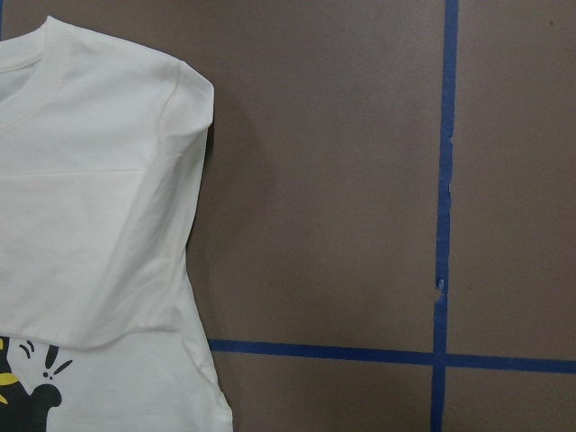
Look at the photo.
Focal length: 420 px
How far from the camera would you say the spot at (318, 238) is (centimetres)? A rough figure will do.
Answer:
34 centimetres
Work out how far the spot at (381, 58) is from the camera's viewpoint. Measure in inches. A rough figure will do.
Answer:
13 inches
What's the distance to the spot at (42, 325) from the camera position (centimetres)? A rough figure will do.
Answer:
36 centimetres
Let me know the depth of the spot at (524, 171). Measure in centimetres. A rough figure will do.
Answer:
32 centimetres
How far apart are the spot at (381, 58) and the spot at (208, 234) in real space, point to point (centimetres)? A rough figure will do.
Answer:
20 centimetres
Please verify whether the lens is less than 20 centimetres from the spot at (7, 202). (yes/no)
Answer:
no
